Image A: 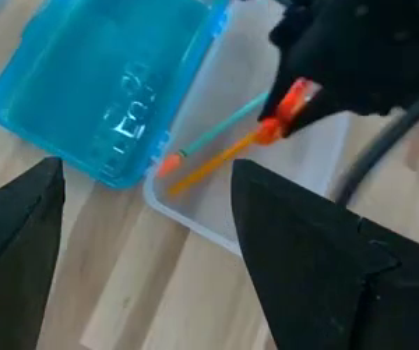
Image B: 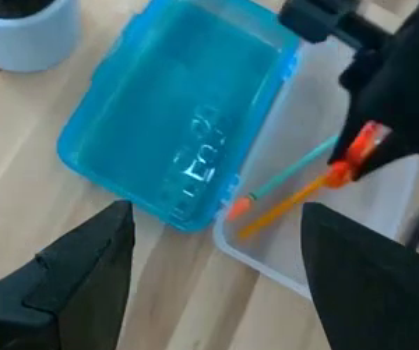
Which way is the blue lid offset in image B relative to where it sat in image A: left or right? right
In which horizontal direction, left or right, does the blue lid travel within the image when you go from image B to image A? left
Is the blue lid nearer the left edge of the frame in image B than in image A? no
